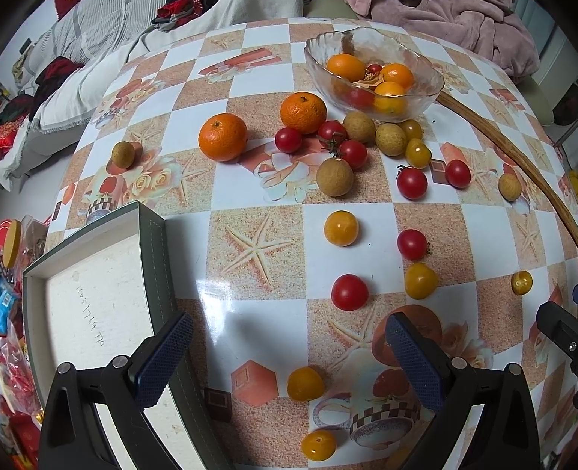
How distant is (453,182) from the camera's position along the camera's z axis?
151 millimetres

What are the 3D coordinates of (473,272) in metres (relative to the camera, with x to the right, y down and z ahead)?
(0.142, 0.027, 0.135)

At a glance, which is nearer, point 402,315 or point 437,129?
point 402,315

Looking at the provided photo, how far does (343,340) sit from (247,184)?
127mm

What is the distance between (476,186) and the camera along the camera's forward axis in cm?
15.7

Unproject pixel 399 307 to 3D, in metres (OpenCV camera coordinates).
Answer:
(0.072, 0.046, 0.133)

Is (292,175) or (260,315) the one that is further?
(292,175)

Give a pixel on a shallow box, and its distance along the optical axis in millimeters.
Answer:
(98, 289), 145 millimeters

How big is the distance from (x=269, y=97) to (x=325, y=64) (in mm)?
68

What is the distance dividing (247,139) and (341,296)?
144 millimetres

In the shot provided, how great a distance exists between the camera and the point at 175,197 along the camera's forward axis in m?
0.170

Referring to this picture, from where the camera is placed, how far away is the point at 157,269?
134 mm

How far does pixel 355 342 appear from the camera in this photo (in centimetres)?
12.8

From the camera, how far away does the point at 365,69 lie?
177 mm

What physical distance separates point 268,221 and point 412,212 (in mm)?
105

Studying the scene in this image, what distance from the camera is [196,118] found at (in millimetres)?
197

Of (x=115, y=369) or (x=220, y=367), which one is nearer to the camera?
(x=115, y=369)

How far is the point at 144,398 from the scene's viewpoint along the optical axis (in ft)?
0.173

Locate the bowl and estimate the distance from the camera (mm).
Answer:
(372, 60), 198 mm

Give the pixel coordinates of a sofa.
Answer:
(98, 38)
